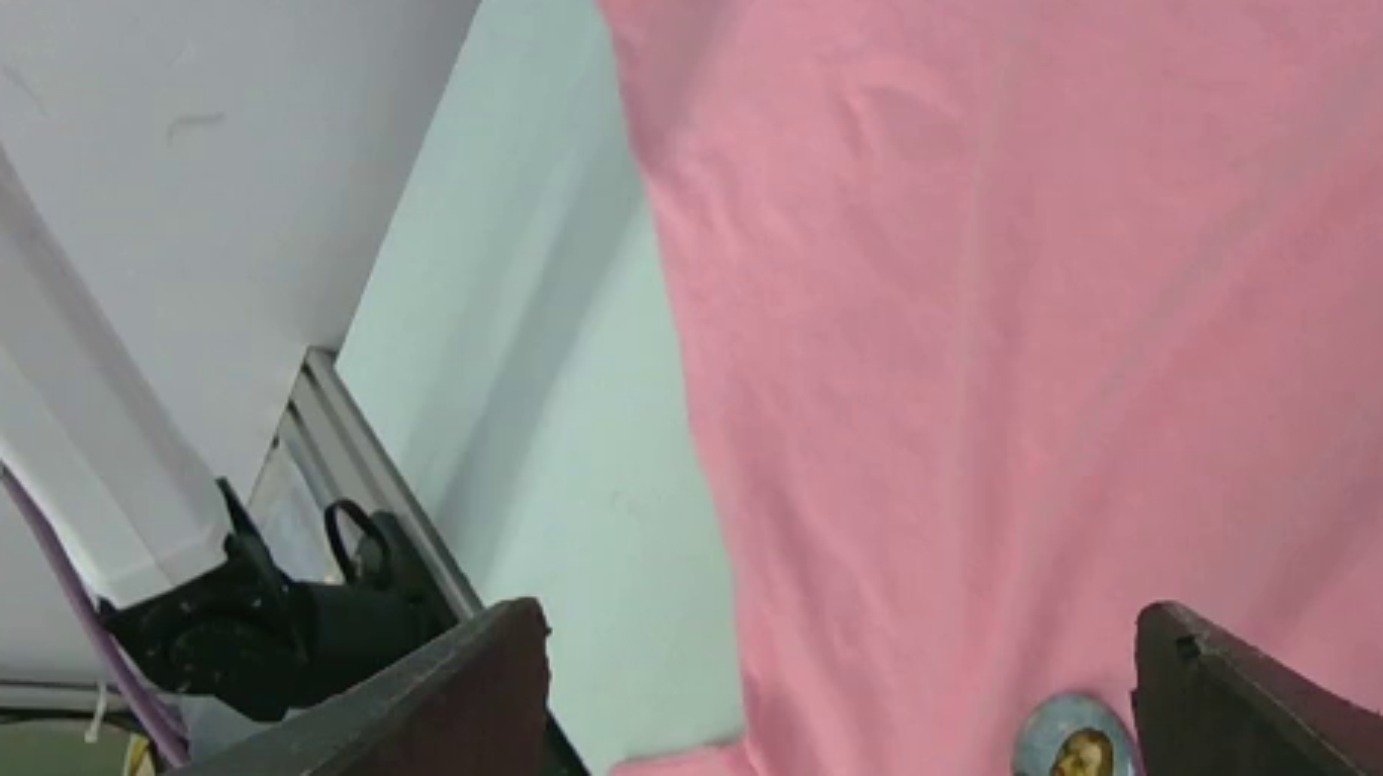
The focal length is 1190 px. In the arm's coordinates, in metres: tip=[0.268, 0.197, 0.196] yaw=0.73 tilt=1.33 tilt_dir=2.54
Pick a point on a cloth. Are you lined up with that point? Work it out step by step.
Cloth: pixel (1229, 186)
Going straight down, the gripper lands at: (1378, 741)
Offset right in the picture ~ -0.015 m
Offset up in the picture ~ 0.151 m
Picture right, in the arm's axes = (cos(yaw), sin(yaw)) = (cos(0.73), sin(0.73)) = (0.745, 0.667)
Picture up, in the arm's axes = (-sin(yaw), cos(yaw)) = (-0.667, 0.745)
Move = offset right * picture right + offset up * picture up = -0.015 * (0.745, 0.667) + 0.151 * (-0.667, 0.745) = (-0.112, 0.102) m
Target = tip + move = (0.268, 0.197) + (-0.112, 0.102) = (0.156, 0.299) m
Distance to move = sqrt((-0.112)**2 + 0.102**2) = 0.151 m
Lined up (within 0.02 m)? 0.151 >= 0.02, so no
